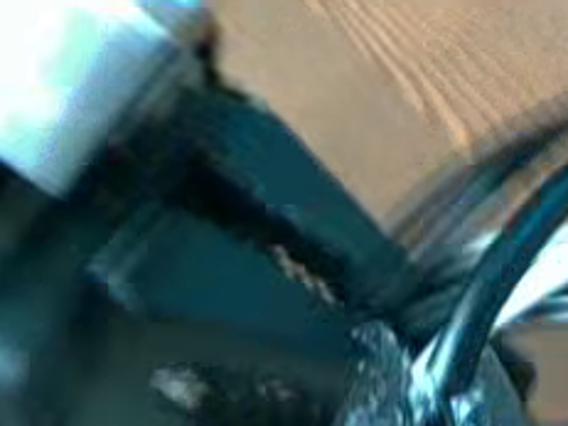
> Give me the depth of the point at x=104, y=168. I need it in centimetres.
14.0
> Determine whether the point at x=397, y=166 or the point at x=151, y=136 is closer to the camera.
point at x=151, y=136
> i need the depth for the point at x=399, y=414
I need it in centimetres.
7.8
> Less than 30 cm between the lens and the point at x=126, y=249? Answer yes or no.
yes
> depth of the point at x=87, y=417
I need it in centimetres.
14.8
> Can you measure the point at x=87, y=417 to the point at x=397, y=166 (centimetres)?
36.3
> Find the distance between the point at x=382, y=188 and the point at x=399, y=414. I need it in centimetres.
41.3
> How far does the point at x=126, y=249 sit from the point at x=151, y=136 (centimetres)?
2.6
